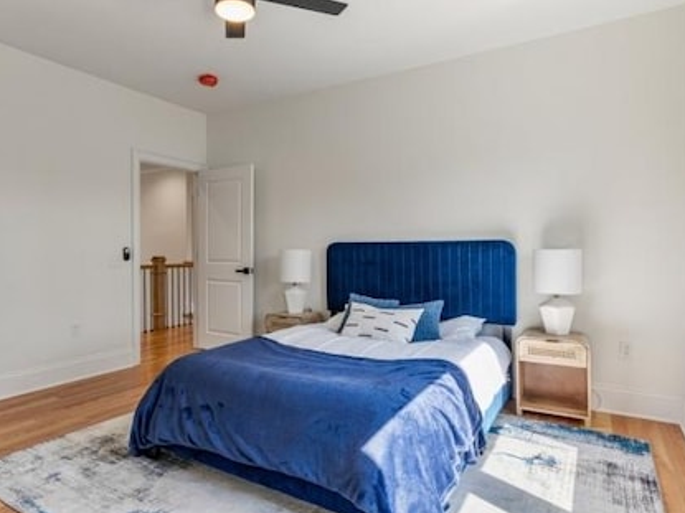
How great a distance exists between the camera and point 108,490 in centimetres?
221

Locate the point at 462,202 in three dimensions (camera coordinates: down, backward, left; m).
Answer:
(-0.45, -3.89, -0.98)

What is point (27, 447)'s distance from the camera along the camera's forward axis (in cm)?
265

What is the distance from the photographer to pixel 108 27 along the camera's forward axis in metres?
3.21

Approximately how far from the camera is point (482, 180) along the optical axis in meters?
3.82

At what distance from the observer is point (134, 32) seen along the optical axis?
330 cm

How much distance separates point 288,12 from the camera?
307 cm

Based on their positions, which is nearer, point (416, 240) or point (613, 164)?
point (613, 164)

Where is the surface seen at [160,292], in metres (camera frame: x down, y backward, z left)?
(0.54, -6.75, 2.73)

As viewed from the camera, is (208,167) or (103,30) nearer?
(103,30)

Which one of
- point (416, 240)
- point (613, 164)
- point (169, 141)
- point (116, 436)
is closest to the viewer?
point (116, 436)

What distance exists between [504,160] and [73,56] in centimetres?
363

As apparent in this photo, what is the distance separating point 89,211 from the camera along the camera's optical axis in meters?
4.18

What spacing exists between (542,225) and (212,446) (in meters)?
2.79

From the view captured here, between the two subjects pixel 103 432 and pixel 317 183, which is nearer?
pixel 103 432

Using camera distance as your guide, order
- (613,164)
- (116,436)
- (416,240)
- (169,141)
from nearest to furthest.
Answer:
(116,436) < (613,164) < (416,240) < (169,141)

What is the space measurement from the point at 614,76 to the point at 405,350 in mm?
2429

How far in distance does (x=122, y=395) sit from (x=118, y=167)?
2.18 meters

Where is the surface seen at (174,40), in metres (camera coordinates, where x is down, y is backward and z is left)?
(-1.64, -3.44, 1.29)

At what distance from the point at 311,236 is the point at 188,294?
359 centimetres

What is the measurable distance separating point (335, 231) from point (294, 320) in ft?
3.09

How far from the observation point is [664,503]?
2230 millimetres

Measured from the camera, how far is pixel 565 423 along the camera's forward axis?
323cm
